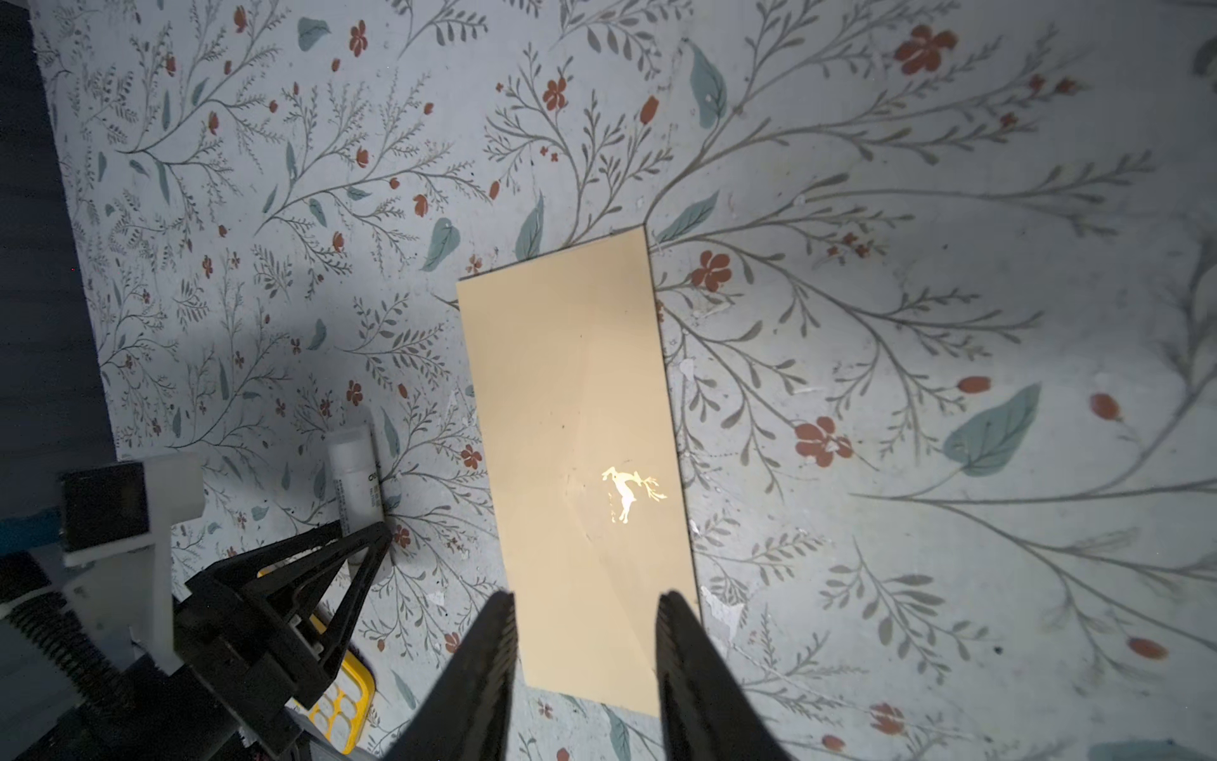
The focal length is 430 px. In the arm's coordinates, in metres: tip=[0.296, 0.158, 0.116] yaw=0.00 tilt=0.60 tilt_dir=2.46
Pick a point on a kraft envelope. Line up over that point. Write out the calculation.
Kraft envelope: pixel (555, 315)
Going straight down, the gripper lands at: (693, 469)
Gap right in the picture: about -0.068 m
Gap up in the picture: about 0.063 m
Picture right, in the arm's axes = (cos(yaw), sin(yaw)) = (cos(0.00), sin(0.00)) = (1.000, 0.000)
Picture up, in the arm's axes = (-sin(yaw), cos(yaw)) = (0.000, 1.000)
Move = gap right * picture right + gap up * picture up = -0.068 * (1.000, 0.000) + 0.063 * (0.000, 1.000) = (-0.068, 0.063) m
Goal = tip + move = (0.296, 0.158) + (-0.068, 0.063) = (0.228, 0.221) m
Distance to move = sqrt((-0.068)^2 + 0.063^2) = 0.093 m
Lined up to begin with (within 0.02 m)? 0.093 >= 0.02, so no
